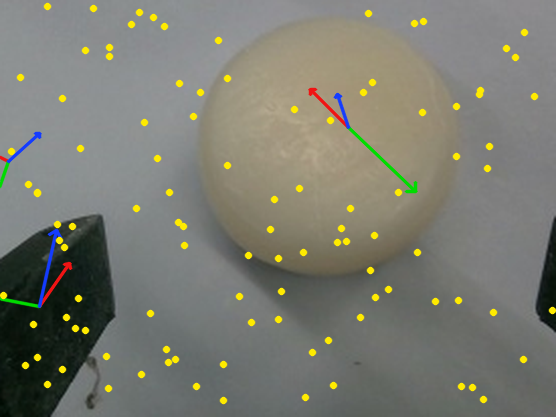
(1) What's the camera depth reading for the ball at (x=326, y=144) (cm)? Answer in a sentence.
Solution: The distance between the lens and the ball at (x=326, y=144) is 10.1 cm.
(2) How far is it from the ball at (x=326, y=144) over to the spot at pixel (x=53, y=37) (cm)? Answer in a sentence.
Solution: The ball at (x=326, y=144) and the spot at pixel (x=53, y=37) sit about 12.2 cm from each other.
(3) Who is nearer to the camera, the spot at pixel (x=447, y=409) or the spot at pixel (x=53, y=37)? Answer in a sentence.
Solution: Looking at the spot at pixel (x=447, y=409) and the spot at pixel (x=53, y=37), the camera sits closer to the spot at pixel (x=447, y=409).
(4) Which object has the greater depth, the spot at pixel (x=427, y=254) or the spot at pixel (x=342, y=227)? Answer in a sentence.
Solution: From the camera's viewpoint, the farther of the spot at pixel (x=427, y=254) and the spot at pixel (x=342, y=227) is the spot at pixel (x=427, y=254).
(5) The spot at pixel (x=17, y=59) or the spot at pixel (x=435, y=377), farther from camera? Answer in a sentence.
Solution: Between the spot at pixel (x=17, y=59) and the spot at pixel (x=435, y=377), the object deeper in the scene is the spot at pixel (x=17, y=59).
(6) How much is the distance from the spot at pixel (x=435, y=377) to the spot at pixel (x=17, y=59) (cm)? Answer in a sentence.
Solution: The straight-line distance between the spot at pixel (x=435, y=377) and the spot at pixel (x=17, y=59) is 17.7 cm.
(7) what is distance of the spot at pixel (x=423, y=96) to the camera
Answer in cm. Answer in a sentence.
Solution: Along the camera's viewing axis, the spot at pixel (x=423, y=96) is 10.5 cm out.
